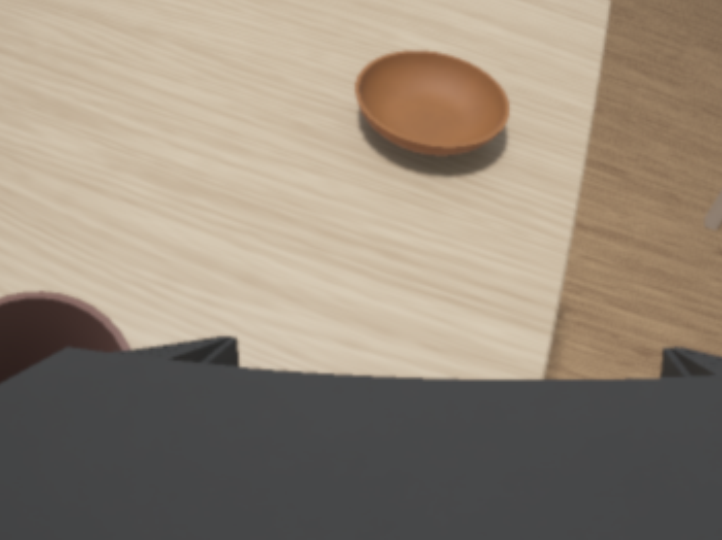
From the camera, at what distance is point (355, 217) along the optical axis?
396 millimetres

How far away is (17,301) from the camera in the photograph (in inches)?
8.74

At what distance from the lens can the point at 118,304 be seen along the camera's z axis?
0.343 m

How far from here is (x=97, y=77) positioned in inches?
17.99

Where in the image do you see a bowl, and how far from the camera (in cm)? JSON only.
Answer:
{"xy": [432, 102], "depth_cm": 46.7}

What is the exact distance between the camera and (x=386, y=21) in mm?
538

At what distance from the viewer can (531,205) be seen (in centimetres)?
41.6

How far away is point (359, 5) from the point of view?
0.551m

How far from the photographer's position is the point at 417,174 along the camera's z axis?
0.424 m
